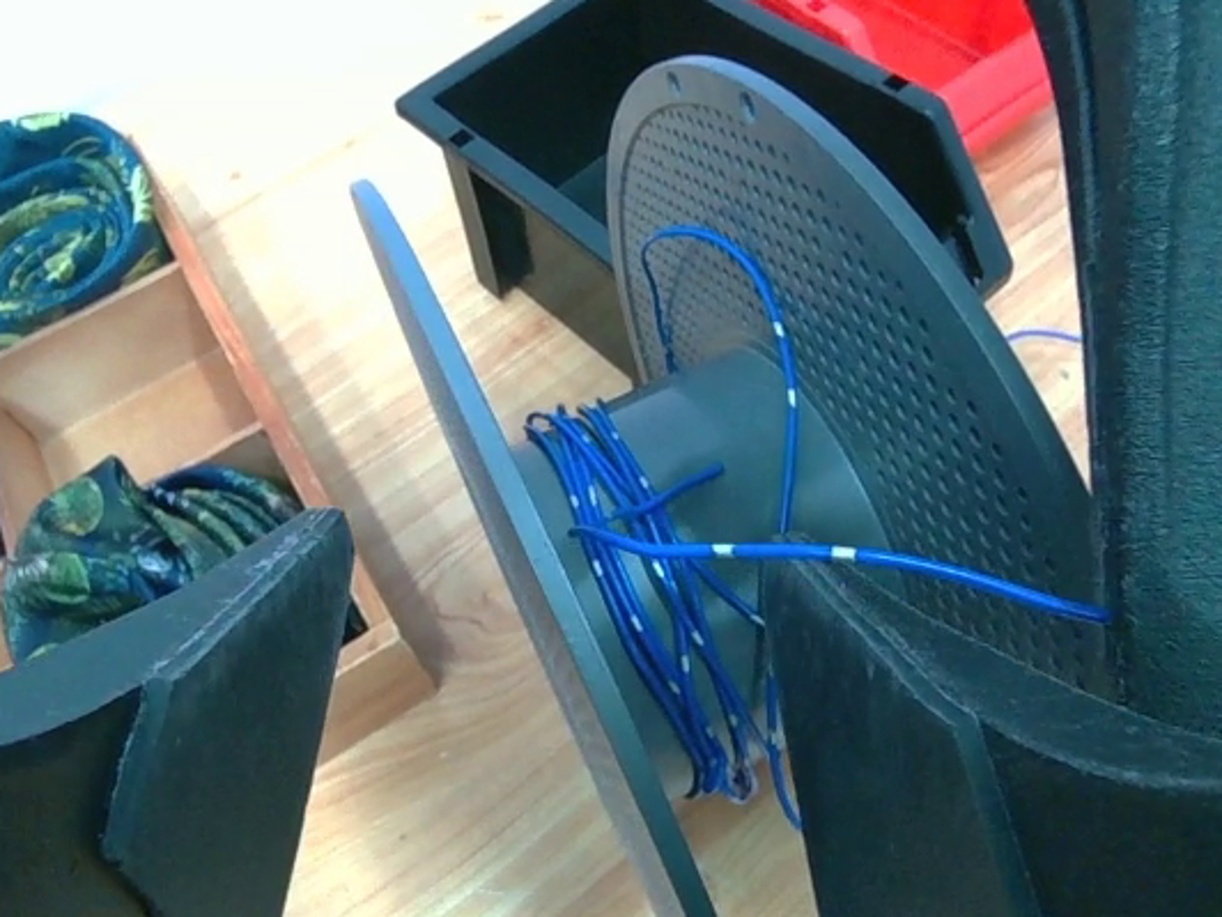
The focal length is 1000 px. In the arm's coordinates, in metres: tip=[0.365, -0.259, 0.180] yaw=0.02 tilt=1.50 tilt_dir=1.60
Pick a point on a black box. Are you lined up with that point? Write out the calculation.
Black box: pixel (559, 93)
Spot straight below the gripper: (579, 618)
Error right in the image: about -0.018 m
Error up in the image: about 0.252 m
Image right, in the arm's axes = (cos(yaw), sin(yaw)) = (cos(0.02), sin(0.02)) = (1.000, 0.020)
Image up, in the arm's axes = (-sin(yaw), cos(yaw)) = (-0.020, 1.000)
Move = error right * image right + error up * image up = -0.018 * (1.000, 0.020) + 0.252 * (-0.020, 1.000) = (-0.023, 0.252) m
Target = tip + move = (0.365, -0.259) + (-0.023, 0.252) = (0.342, -0.007) m
Distance to move = sqrt((-0.023)^2 + 0.252^2) = 0.253 m
Lined up (within 0.02 m)? 0.253 >= 0.02, so no
